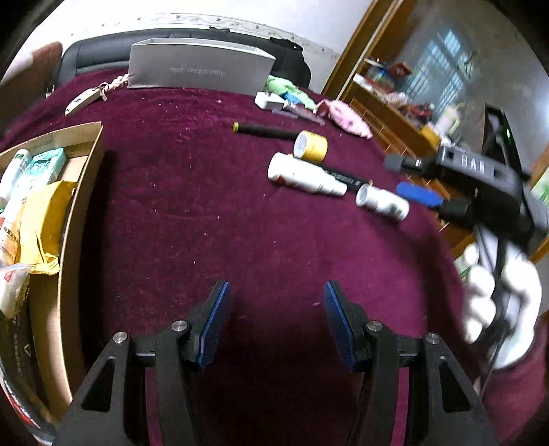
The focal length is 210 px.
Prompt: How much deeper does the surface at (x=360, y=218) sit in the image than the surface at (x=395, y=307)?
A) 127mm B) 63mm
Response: B

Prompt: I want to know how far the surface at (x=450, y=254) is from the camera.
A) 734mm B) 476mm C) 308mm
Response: C

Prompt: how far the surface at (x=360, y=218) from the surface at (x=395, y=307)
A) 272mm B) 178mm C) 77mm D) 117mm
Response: D

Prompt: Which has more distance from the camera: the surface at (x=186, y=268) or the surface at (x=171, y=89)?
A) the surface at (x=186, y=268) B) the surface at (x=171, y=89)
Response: B

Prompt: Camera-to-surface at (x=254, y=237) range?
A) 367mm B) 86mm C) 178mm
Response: C

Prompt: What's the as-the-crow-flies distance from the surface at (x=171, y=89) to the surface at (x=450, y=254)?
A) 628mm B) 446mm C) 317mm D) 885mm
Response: A

